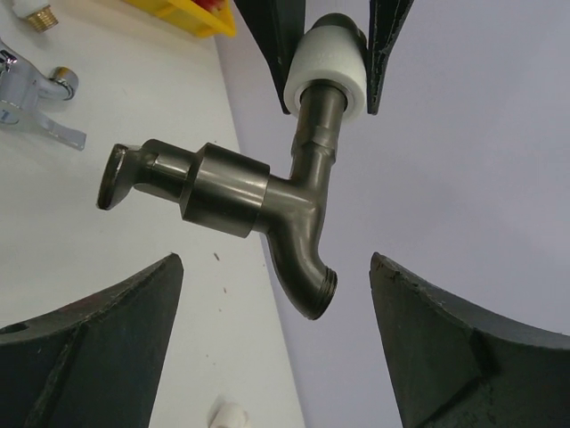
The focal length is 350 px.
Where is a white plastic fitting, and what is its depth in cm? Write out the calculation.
Location: (327, 53)
Edge pixels: (290, 68), (365, 75)
Span in pixels = √((365 - 290)² + (75 - 68)²) = 75 px
Actual span ≈ 3.3 cm
Distance = focal length × actual span / span in pixels = 350 × 3.3 / 75 = 15.4 cm
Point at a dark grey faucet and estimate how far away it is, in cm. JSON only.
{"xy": [226, 192], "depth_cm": 11.8}
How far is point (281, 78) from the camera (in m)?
0.170
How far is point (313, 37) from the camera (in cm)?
15.4
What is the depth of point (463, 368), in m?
0.074
